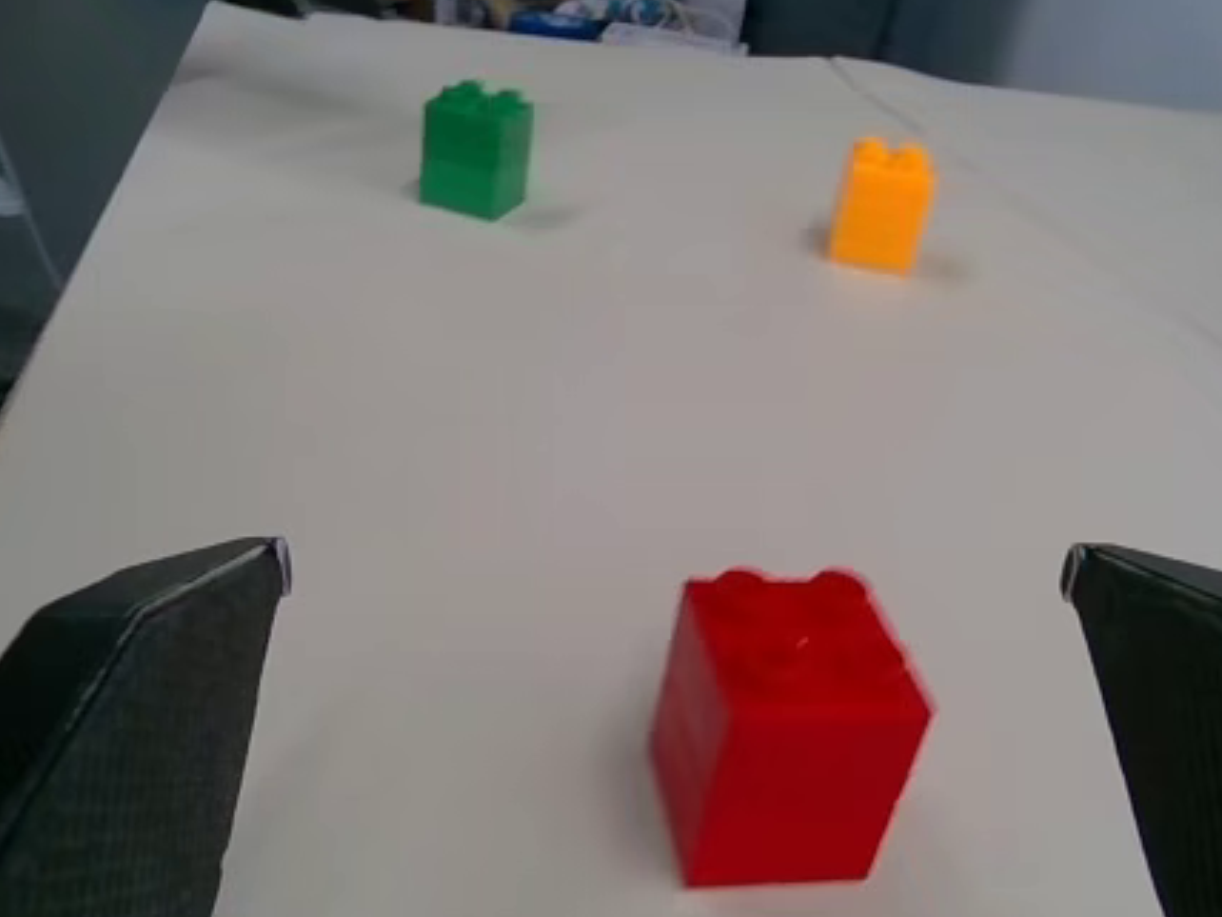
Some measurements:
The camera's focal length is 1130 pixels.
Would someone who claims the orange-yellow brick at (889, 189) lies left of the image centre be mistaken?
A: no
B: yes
B
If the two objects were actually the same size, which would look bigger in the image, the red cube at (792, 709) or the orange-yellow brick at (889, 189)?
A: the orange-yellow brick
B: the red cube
B
